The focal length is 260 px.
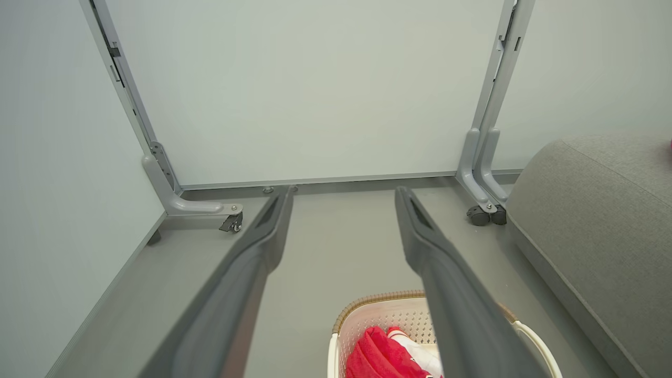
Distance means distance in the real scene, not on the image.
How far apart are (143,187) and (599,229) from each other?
0.969 meters

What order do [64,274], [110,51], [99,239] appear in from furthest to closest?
1. [110,51]
2. [99,239]
3. [64,274]

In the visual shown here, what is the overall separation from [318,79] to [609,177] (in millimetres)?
645

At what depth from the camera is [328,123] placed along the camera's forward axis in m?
0.763

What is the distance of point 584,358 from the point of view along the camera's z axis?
0.472m

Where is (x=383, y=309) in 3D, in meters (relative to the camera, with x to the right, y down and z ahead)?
(0.081, 0.226, 0.447)

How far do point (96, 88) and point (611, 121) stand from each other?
1.455m

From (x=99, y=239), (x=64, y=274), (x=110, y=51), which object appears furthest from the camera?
(x=110, y=51)

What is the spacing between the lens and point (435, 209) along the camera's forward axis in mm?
843

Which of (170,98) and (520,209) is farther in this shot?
(170,98)

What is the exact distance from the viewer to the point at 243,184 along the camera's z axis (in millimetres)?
856

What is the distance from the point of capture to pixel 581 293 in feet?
1.492

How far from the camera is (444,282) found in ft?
0.231

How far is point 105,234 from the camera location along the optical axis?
1.720ft

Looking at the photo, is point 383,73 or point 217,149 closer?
point 383,73

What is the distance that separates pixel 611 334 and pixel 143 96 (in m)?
1.127

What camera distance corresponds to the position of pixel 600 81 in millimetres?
747

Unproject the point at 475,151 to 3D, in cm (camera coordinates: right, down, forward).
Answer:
(46.0, -9.7, 85.0)

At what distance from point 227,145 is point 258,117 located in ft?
0.444

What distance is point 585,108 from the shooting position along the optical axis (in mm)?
795

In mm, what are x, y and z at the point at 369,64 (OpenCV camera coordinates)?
(86, -308, 680)

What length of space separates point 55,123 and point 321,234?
62.1 centimetres
